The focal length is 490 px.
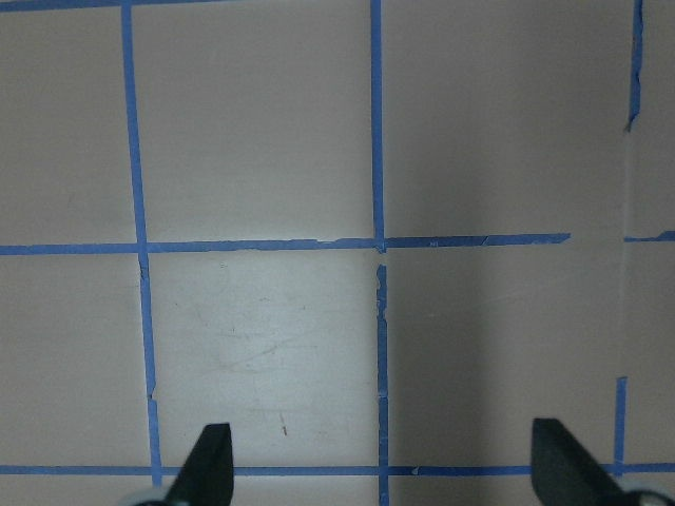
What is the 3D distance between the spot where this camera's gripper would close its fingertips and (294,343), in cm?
34.8

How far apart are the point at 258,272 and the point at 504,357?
10.36 inches

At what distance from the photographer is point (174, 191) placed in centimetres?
49.0

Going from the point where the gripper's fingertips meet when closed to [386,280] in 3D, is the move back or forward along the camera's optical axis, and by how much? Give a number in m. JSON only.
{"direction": "forward", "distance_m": 0.331}

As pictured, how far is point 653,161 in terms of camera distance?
1.542 ft

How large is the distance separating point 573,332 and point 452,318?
12.0 cm

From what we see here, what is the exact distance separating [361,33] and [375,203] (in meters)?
0.164

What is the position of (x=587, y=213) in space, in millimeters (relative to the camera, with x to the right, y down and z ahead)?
(242, -41, 477)

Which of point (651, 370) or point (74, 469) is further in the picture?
point (74, 469)

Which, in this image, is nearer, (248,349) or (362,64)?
(362,64)

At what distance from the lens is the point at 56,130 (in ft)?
1.603

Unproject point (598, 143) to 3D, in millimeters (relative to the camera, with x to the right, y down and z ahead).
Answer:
(248, -107, 470)

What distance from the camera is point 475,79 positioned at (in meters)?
0.469

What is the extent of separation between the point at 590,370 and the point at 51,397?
56.0 centimetres

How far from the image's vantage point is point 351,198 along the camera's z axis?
485 millimetres

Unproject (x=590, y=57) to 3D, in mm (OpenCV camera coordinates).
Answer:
(237, -188, 463)

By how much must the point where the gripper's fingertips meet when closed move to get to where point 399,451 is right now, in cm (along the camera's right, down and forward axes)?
(4.9, 14.7, 34.8)

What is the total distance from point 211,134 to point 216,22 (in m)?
0.106

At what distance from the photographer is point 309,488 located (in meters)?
0.516

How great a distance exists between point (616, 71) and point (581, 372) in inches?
11.64

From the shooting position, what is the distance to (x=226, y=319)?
502mm

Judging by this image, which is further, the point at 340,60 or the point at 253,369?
the point at 253,369

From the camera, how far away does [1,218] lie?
0.500 meters

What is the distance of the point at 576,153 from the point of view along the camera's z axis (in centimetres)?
47.2

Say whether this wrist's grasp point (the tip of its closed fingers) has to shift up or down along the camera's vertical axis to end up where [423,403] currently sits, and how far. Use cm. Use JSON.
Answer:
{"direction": "down", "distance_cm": 9.5}
